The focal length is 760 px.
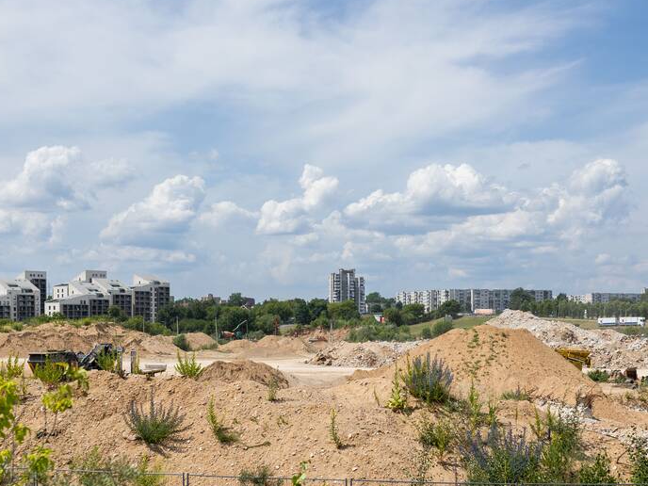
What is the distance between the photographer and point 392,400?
1671 centimetres

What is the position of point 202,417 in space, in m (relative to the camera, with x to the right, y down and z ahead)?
(-2.54, 3.67, 16.02)

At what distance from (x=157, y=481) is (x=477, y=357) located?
46.6 feet

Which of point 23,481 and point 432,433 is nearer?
point 23,481

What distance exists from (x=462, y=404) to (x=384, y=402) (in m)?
1.91

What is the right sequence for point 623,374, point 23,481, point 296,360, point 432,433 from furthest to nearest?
point 296,360, point 623,374, point 432,433, point 23,481

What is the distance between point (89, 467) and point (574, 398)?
13.8 meters

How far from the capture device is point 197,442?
15258 millimetres

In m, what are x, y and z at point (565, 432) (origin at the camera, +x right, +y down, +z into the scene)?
(4.54, 3.57, 14.15)

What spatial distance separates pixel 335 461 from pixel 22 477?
749cm

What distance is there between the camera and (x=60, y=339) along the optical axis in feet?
156

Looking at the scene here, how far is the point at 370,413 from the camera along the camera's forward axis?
15.9 m

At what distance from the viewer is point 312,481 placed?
12745 millimetres

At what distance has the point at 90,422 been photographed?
639 inches

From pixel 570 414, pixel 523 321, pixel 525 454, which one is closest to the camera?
pixel 525 454

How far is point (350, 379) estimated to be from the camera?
2819 centimetres

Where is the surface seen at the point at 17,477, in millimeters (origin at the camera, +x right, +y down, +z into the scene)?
(-3137, 2414, 7902)

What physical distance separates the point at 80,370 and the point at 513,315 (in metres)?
58.0

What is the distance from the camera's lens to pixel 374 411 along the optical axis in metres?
16.2

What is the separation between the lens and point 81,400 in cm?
1693

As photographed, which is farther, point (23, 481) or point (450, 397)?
point (450, 397)

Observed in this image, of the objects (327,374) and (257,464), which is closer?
(257,464)

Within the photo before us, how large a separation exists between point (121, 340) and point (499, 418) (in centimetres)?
4091
